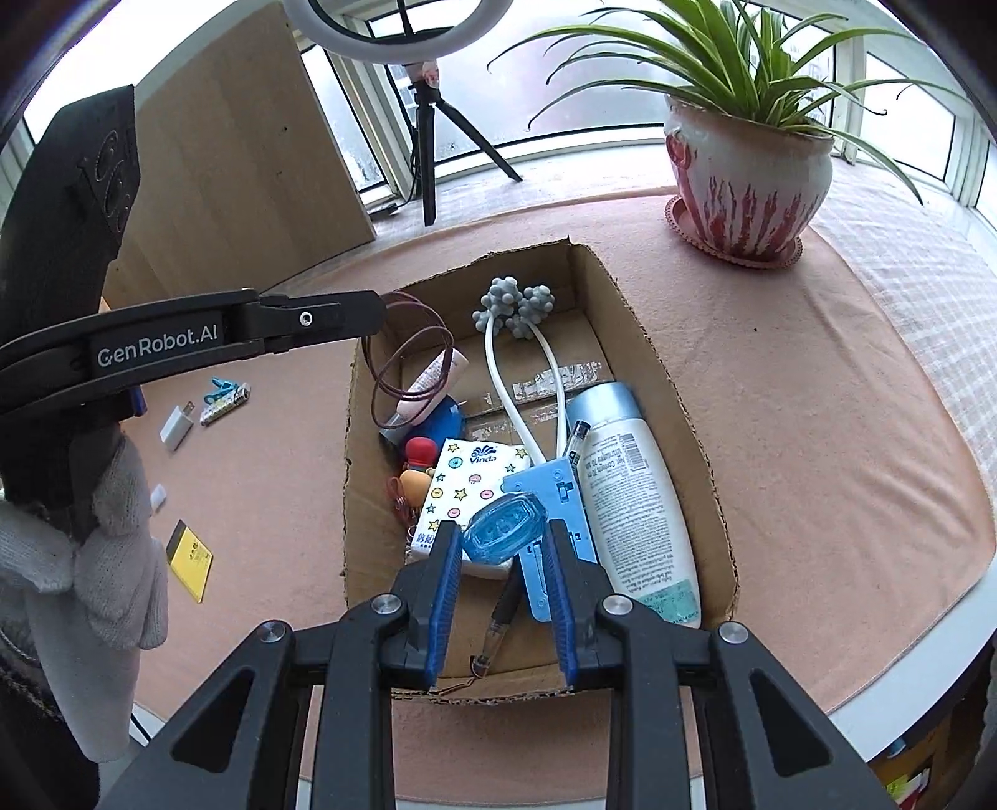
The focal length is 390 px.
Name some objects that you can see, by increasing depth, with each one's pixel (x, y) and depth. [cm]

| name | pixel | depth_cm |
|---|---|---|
| white lotion bottle | [639, 530] | 16.7 |
| blue plastic case | [553, 483] | 18.4 |
| yellow and black card | [187, 556] | 27.1 |
| cardboard box | [592, 331] | 27.2 |
| red plastic saucer | [676, 212] | 32.9 |
| white usb charger | [179, 422] | 34.9 |
| black tripod | [427, 192] | 40.4 |

